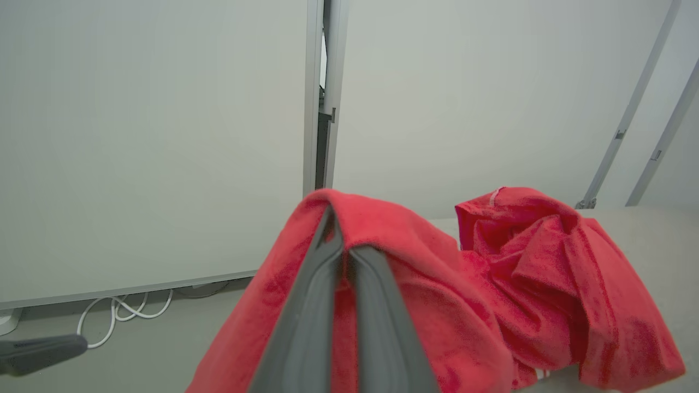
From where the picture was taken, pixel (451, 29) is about 59 centimeters away.
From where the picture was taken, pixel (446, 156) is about 75 centimeters away.
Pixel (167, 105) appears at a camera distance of 49 centimeters.
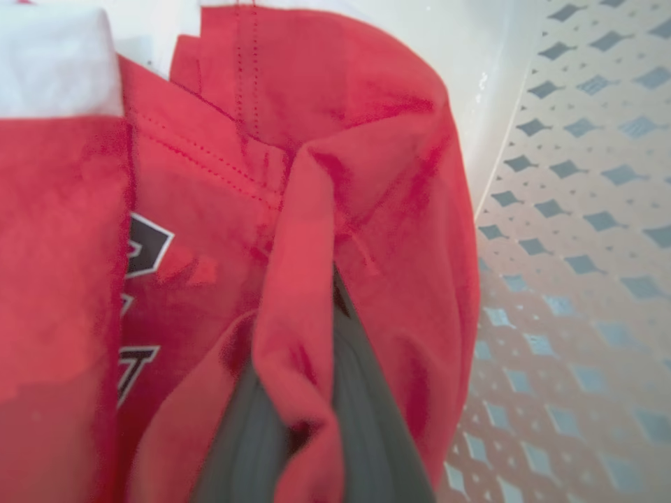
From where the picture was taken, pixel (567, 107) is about 10 centimeters away.
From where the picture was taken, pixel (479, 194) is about 12 centimeters away.
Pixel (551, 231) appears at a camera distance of 10 centimeters.
